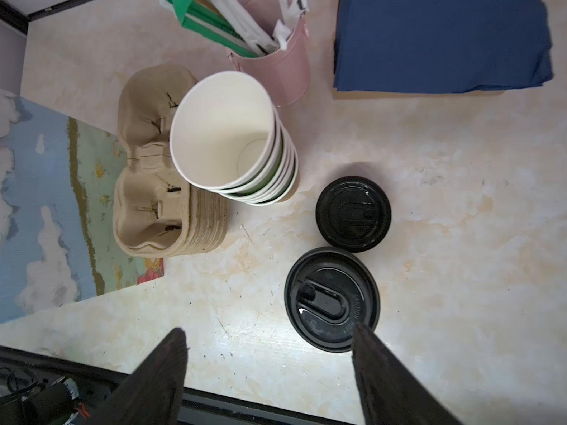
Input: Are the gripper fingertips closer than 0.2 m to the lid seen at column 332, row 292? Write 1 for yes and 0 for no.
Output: 1
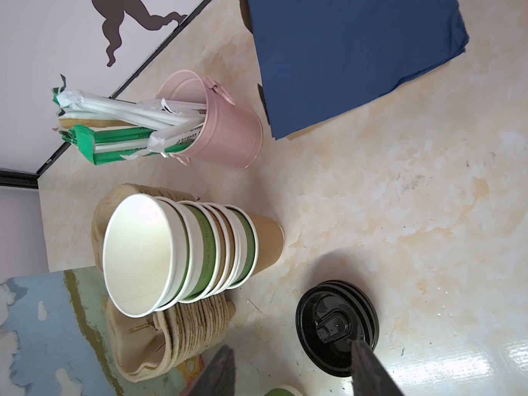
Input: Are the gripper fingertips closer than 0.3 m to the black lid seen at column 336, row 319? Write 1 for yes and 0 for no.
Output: 1
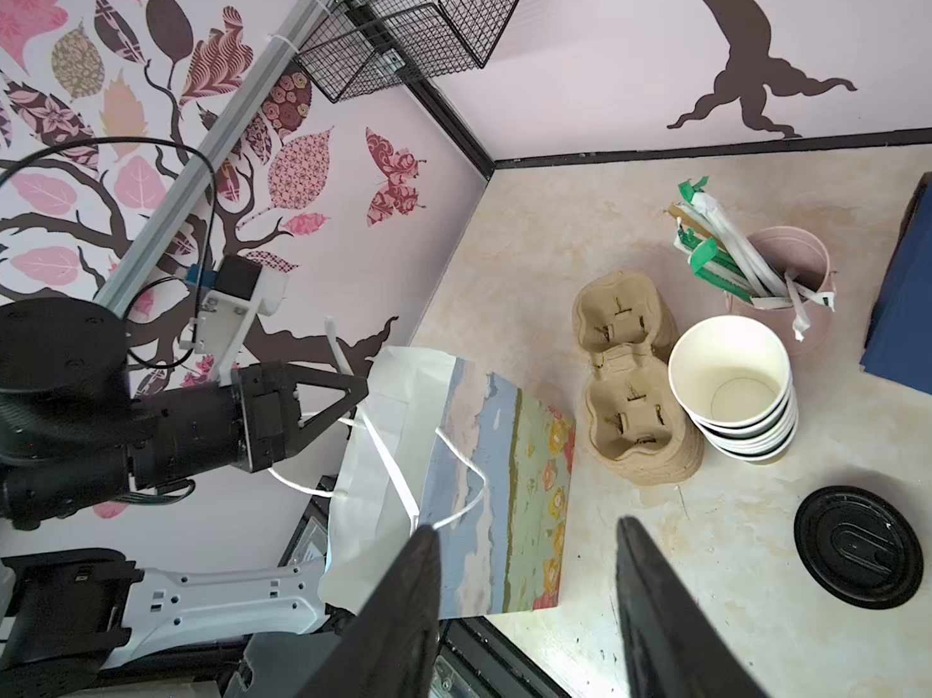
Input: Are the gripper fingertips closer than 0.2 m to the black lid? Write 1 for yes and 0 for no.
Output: 0
